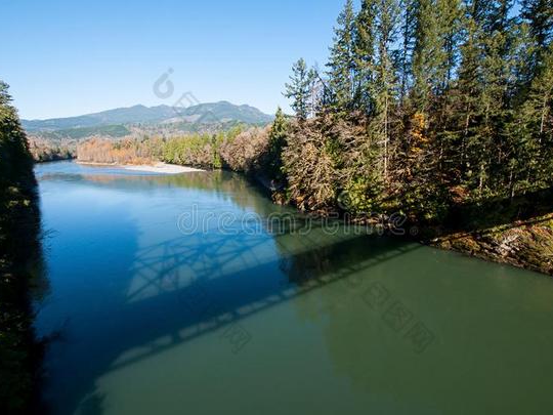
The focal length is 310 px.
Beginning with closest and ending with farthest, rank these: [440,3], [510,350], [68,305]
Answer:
[510,350] → [68,305] → [440,3]

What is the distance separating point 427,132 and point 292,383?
23001 millimetres

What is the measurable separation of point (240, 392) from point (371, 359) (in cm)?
498

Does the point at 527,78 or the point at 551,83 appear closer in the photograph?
the point at 551,83

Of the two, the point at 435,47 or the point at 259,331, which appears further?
the point at 435,47

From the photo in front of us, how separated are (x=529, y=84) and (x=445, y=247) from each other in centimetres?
1301

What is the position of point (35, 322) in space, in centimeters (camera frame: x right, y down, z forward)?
(-1088, 519, 1452)

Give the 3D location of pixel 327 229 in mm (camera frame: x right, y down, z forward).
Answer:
(4574, 1932, 27653)

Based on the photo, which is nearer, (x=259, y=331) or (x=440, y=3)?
(x=259, y=331)

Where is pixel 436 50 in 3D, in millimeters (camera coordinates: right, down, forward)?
(14099, -13762, 26672)

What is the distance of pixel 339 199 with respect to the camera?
2970cm

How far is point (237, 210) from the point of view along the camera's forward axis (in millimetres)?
37178

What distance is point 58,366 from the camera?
1149cm

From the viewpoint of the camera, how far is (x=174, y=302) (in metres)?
15.7

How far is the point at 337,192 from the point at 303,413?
22726mm

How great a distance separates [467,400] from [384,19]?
1198 inches

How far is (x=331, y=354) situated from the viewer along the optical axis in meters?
11.9

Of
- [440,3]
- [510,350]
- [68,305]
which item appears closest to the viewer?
[510,350]

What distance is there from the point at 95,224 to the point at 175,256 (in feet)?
47.5

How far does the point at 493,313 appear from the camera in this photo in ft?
45.6

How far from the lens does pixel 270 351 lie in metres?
11.9

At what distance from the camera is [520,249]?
17.6 meters

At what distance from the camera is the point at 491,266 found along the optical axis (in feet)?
58.7
